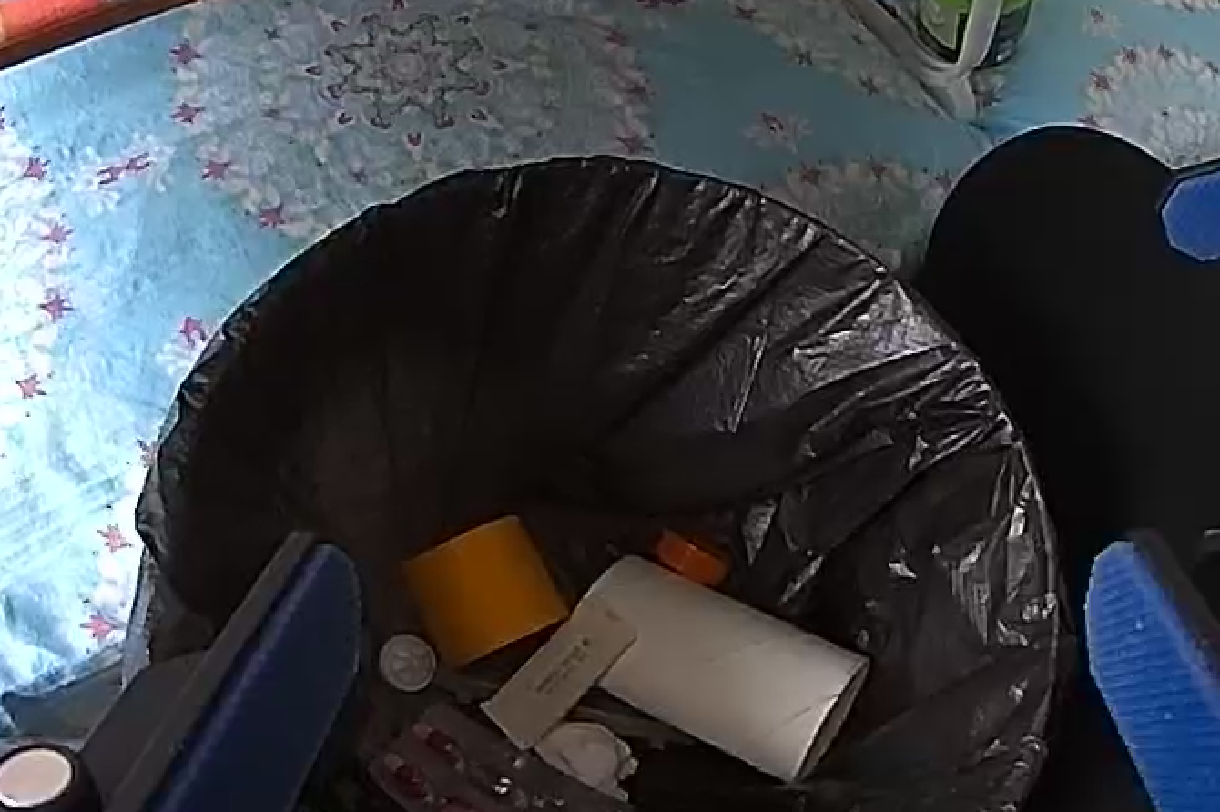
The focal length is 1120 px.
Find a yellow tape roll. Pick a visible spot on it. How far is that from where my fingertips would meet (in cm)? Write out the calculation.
Where the fingertips would meet: pixel (724, 552), depth ≈ 13.1 cm
Yellow tape roll: pixel (488, 592), depth ≈ 35.9 cm
Ahead = object depth - fingertip depth = 35.9 - 13.1 = 22.8 cm
Right of the fingertips ≈ -8.0 cm
Down from the fingertips ≈ 7.7 cm
Straight-line distance = √(ahead² + right² + down²) = √(22.8² + (-8.0)² + 7.7²) = 25.4 cm
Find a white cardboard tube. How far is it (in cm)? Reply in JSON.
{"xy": [734, 665], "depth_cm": 36.0}
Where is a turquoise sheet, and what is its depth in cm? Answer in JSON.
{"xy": [6, 255], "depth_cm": 41.8}
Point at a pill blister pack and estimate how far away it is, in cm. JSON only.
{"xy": [498, 801], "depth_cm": 33.5}
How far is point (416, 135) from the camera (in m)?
0.500
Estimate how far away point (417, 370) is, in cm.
32.5
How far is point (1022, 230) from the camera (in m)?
0.421
